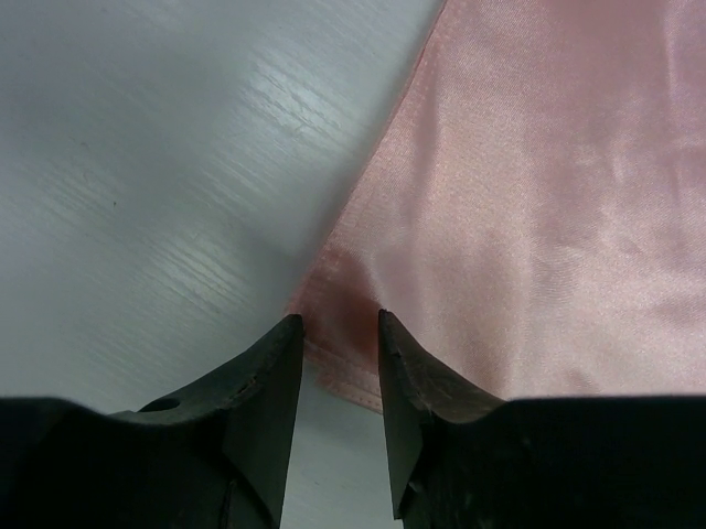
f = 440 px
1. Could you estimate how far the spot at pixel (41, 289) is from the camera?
approximately 147mm
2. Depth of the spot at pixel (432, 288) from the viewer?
approximately 161mm
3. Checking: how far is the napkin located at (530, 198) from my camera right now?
approximately 159mm
